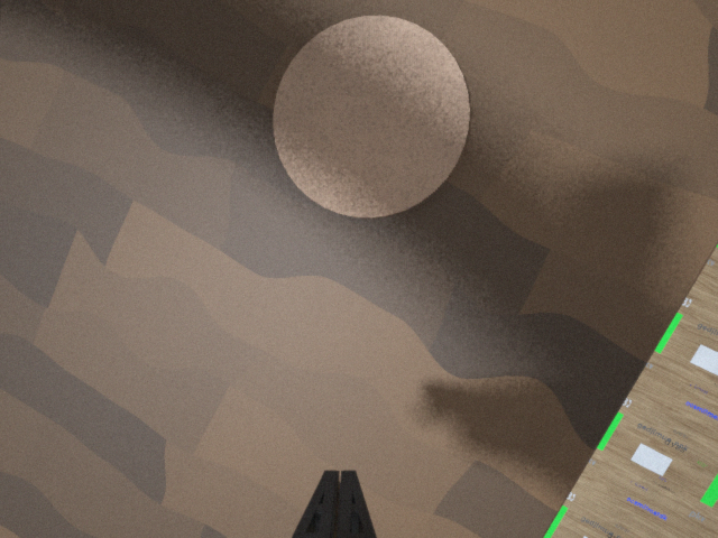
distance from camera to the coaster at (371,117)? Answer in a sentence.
It's 20.8 cm away.
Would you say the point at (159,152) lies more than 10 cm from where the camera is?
yep
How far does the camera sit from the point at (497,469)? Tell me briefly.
Around 21.3 cm.
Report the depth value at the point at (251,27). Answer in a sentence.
It's 21.8 cm away.
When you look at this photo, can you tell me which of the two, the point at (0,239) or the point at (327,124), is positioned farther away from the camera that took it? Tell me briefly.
The point at (0,239).
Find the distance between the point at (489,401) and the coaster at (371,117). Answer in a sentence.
The distance is about 15.4 cm.
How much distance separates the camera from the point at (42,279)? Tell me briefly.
About 24.6 cm from the camera.
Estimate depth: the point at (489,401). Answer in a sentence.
I'd estimate 21.2 cm.
